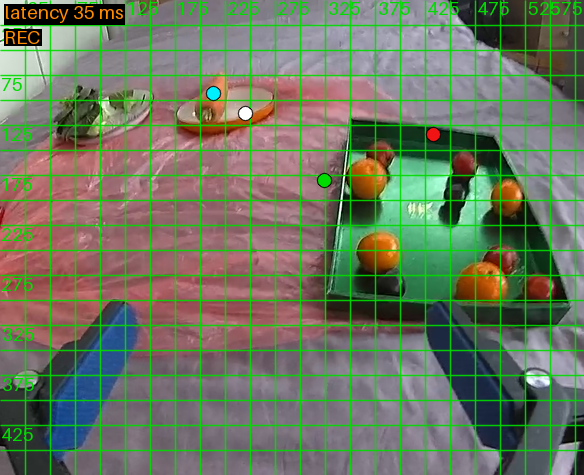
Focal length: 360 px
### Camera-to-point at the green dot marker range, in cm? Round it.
42cm

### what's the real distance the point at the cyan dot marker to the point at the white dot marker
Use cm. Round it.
7cm

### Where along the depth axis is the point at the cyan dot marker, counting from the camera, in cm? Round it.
55cm

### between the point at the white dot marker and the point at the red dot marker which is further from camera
the point at the white dot marker

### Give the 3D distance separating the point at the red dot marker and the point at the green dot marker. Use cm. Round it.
18cm

